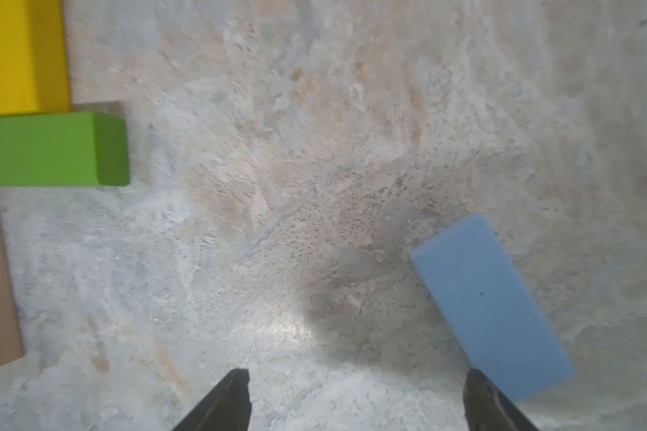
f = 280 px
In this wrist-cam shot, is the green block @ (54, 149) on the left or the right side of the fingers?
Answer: Left
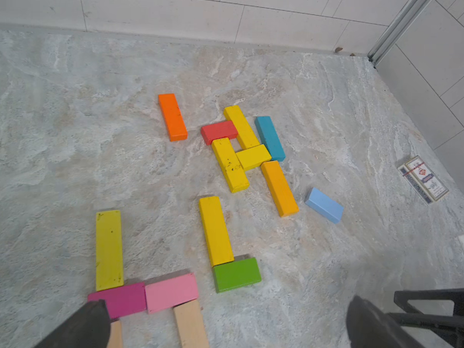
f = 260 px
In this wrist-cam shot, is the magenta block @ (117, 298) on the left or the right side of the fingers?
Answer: Left
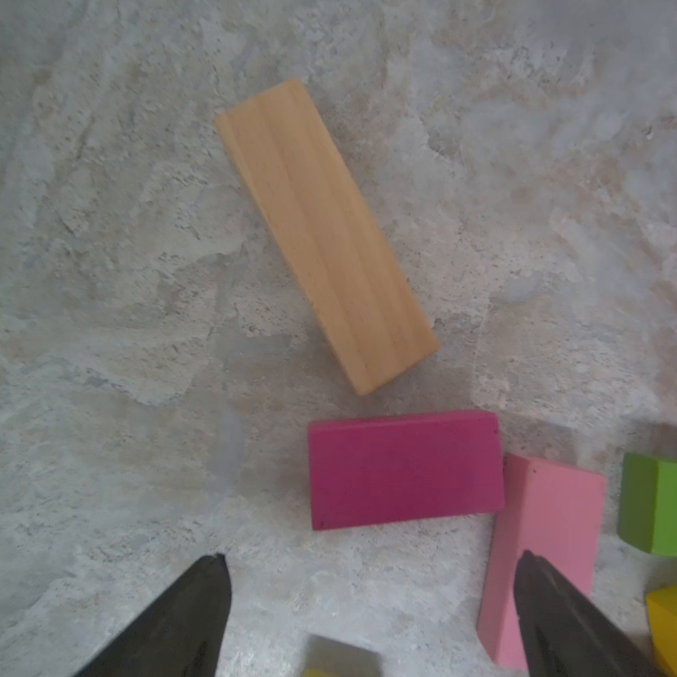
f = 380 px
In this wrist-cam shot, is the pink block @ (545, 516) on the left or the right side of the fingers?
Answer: Right
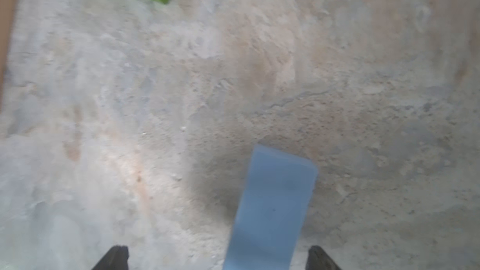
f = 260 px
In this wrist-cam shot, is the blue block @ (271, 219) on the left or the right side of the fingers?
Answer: Right
